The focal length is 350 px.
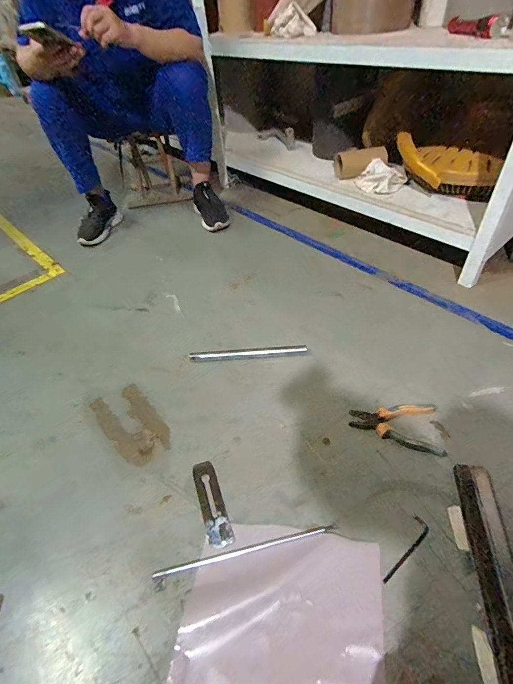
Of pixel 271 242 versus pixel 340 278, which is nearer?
pixel 340 278

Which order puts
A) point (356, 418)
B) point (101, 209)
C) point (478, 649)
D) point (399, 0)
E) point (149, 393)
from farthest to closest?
point (101, 209) > point (399, 0) > point (149, 393) > point (356, 418) > point (478, 649)

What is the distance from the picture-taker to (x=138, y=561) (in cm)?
60.5

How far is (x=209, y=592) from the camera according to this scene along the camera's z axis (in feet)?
1.854

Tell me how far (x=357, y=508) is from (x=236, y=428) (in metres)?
0.289

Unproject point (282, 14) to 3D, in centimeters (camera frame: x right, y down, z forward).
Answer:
(8.1, -99.9, 105.9)

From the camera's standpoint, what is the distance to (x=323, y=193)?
1261 mm

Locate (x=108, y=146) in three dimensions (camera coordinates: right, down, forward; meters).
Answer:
(-0.594, -0.787, 1.400)

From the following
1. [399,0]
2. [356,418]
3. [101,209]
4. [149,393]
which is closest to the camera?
[356,418]

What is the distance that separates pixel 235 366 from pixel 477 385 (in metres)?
0.556

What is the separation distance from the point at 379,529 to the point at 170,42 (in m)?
1.408

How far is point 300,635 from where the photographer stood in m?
0.523

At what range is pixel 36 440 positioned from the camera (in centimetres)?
78.5

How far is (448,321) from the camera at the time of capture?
0.919 m

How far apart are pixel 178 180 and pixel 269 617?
1655mm

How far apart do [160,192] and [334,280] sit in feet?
3.323

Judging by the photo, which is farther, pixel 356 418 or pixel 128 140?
pixel 128 140

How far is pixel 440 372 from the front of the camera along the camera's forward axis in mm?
816

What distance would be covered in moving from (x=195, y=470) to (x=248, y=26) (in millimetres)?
1703

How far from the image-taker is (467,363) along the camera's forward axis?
826 millimetres

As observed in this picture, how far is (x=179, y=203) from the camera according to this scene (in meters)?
1.603

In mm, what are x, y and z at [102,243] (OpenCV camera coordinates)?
(-620, -397, 1400)

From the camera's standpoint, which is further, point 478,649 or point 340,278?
point 340,278
